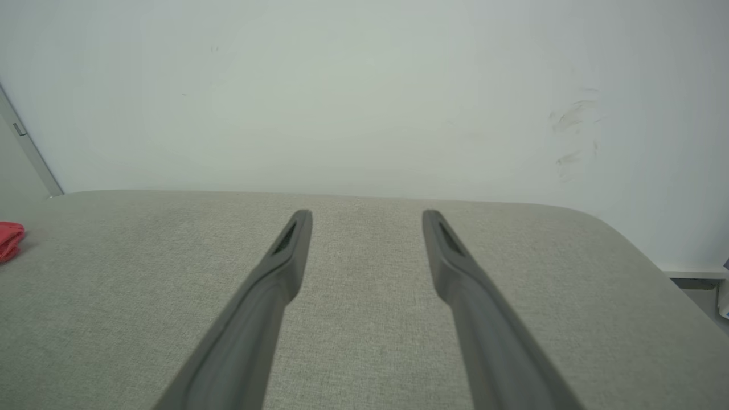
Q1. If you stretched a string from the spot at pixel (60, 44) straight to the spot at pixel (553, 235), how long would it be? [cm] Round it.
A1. roughly 109 cm

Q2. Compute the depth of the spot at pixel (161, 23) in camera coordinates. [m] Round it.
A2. roughly 0.56 m

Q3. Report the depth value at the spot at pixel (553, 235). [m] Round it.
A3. roughly 0.39 m

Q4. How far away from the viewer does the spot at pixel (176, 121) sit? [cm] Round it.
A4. roughly 67 cm

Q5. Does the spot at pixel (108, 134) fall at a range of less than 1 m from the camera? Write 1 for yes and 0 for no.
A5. 1

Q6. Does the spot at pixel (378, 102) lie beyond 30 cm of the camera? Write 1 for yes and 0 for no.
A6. 1

